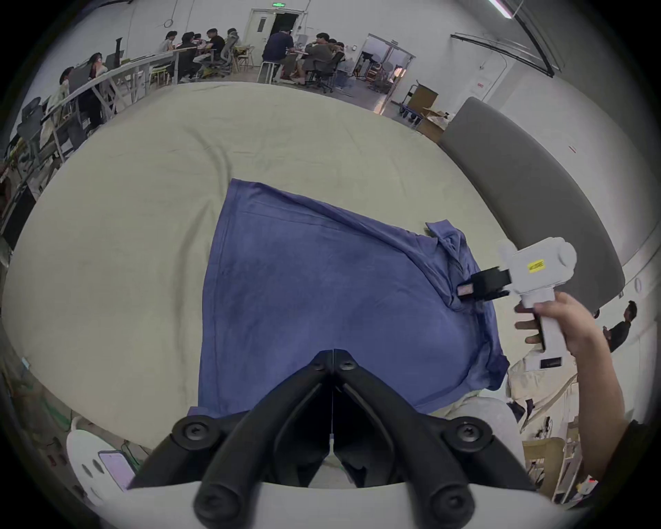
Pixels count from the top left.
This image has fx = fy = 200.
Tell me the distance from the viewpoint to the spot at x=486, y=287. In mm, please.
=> Close to 310 mm.
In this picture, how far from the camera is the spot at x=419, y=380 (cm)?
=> About 24.8 cm.
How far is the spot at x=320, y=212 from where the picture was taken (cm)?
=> 34.6 cm or so.
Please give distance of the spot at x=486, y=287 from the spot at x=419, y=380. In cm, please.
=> Close to 22.9 cm.
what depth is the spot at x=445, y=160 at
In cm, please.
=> Approximately 96.3 cm.
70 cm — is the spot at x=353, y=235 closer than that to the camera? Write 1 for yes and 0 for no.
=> 1
